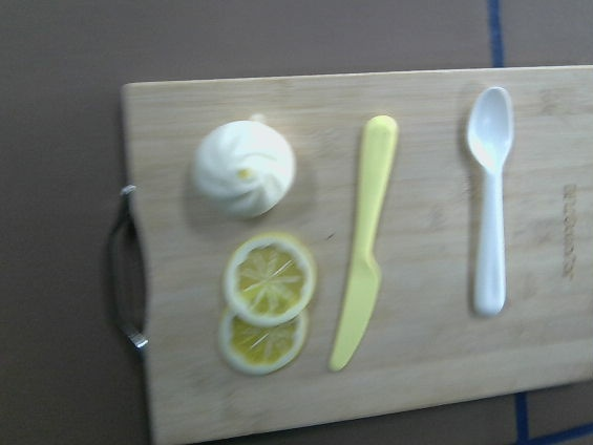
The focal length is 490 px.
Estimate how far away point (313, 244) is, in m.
0.30
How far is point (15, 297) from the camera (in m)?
0.30
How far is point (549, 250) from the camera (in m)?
0.33
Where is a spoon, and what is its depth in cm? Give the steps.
Position in the image: (490, 122)
Edges: (490, 88), (490, 315)
Apparent span = 315 − 88 = 227 px
True span ≈ 14.6 cm
Depth = focal length × true span / apparent span = 490 × 14.6 / 227 = 31.5 cm
